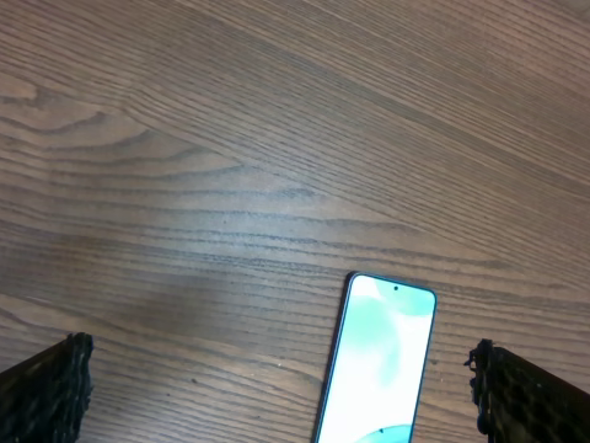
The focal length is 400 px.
Q1. In the actual world, the point at x=321, y=300 is how far from the point at x=116, y=352, in millimeters? Leave out the unit.
A1. 139

Q2. In the actual world, the point at x=377, y=409 is how far from the point at x=203, y=179, in millimeters? Leave out the unit.
A2. 206

Q3. In the actual world, the point at x=466, y=58 is how far from the point at x=355, y=84, in millimeters? Leave out the unit.
A3. 112

Q4. Looking at this photo, what's the depth of the point at x=321, y=300, in millimeters? Leave out the unit.
A4. 287

